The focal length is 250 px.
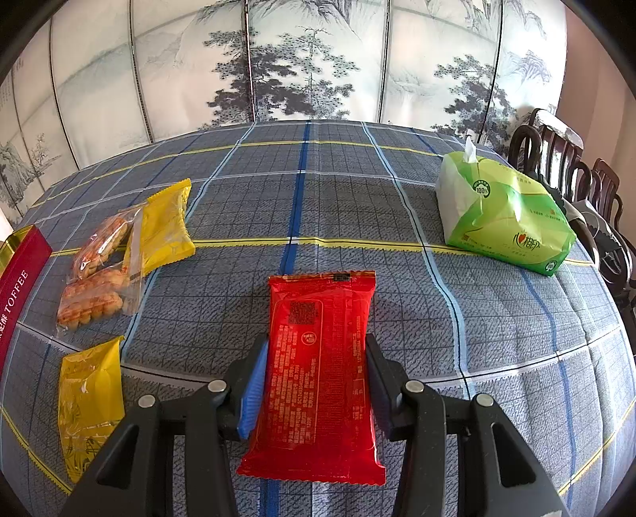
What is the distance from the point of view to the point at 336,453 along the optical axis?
7.7cm

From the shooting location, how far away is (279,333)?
113 millimetres

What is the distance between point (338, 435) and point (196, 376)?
0.079 m

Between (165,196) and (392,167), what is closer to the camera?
(165,196)

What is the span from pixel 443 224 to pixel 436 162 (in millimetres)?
168

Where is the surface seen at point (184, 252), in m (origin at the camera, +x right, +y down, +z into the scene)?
(-0.093, -0.016, 0.158)

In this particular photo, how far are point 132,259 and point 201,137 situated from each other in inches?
13.01

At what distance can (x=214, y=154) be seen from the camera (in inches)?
11.80

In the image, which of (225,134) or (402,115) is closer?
(225,134)

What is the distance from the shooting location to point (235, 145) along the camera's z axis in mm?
319

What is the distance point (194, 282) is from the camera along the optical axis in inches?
6.01

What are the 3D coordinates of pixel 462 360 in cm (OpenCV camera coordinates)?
(8.5, 4.9, 11.5)

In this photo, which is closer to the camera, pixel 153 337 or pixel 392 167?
pixel 153 337

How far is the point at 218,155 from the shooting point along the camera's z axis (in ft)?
0.965

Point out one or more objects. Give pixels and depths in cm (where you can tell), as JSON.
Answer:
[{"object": "green tissue pack", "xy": [501, 215], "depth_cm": 13.9}, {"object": "tin", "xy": [18, 278]}, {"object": "red packet", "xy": [322, 358], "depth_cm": 10.3}]

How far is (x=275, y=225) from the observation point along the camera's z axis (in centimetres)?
18.9

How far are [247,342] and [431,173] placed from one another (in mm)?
282

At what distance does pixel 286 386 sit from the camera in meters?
0.096
